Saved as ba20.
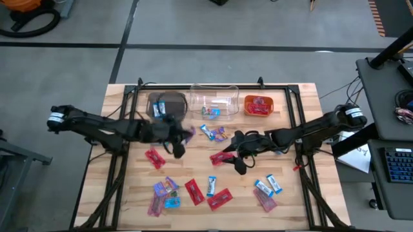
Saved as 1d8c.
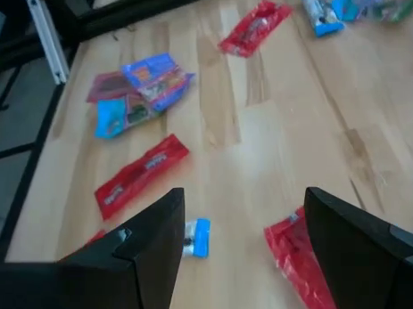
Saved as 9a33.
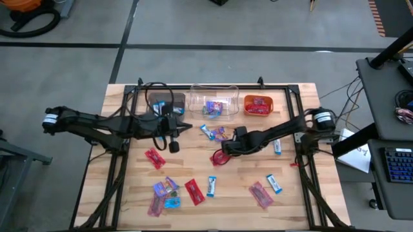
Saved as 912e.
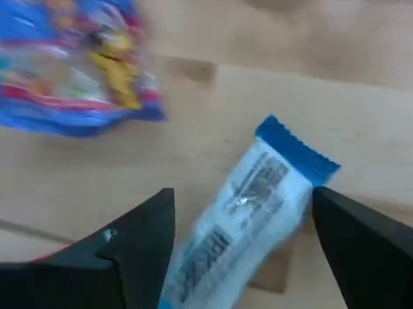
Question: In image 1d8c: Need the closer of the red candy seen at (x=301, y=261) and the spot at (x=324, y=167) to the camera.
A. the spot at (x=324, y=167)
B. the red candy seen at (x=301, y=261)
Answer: B. the red candy seen at (x=301, y=261)

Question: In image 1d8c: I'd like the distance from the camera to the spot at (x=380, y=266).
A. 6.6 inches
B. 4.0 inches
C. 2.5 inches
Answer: C. 2.5 inches

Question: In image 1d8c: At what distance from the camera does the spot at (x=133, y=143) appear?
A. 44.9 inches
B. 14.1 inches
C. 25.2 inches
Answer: B. 14.1 inches

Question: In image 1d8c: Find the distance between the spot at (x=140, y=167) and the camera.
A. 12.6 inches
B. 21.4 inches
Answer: A. 12.6 inches

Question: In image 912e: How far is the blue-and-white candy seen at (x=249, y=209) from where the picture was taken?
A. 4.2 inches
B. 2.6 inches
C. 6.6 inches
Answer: A. 4.2 inches

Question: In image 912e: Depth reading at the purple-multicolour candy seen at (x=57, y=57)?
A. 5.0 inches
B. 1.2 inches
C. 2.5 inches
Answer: A. 5.0 inches

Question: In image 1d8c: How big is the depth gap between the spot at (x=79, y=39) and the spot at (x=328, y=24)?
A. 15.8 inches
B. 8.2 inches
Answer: B. 8.2 inches

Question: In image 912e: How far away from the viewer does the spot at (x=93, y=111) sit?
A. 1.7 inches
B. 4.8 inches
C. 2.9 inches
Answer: B. 4.8 inches

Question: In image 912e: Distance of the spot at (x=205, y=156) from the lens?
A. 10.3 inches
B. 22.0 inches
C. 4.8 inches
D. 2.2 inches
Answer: C. 4.8 inches

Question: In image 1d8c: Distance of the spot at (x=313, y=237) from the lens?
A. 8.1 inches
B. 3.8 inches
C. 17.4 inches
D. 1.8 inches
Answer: B. 3.8 inches

